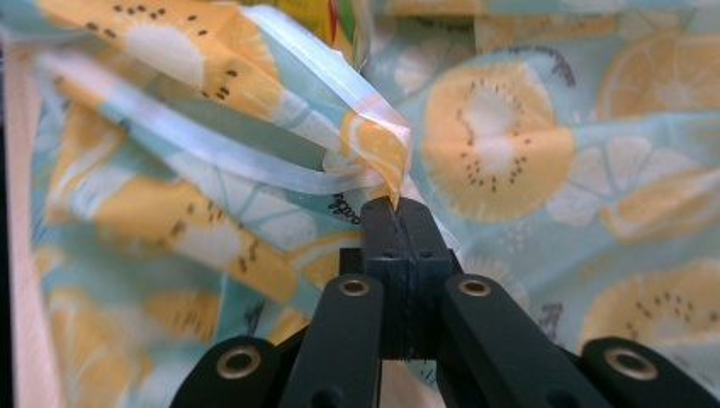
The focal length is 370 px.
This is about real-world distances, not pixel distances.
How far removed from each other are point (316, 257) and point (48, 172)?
9.4 centimetres

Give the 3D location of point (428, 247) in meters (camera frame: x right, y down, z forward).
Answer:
(0.016, 0.010, 0.083)

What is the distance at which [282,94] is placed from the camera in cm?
11.3

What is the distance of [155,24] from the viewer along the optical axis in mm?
112

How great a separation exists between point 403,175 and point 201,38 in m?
0.07

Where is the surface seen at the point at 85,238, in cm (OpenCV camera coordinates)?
(-8.5, 1.1, 11.4)

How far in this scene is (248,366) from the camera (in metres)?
0.06

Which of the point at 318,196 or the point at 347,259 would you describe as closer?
the point at 347,259

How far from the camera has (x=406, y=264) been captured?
0.263 ft

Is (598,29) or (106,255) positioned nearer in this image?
(106,255)

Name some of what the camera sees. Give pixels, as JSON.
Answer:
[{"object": "bag", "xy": [500, 143]}]

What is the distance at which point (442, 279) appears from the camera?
0.259ft

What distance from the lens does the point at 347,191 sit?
0.13m

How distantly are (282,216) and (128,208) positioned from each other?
0.156ft

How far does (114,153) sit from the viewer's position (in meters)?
0.13

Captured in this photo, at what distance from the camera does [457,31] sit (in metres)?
0.18

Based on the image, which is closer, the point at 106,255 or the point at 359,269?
the point at 359,269
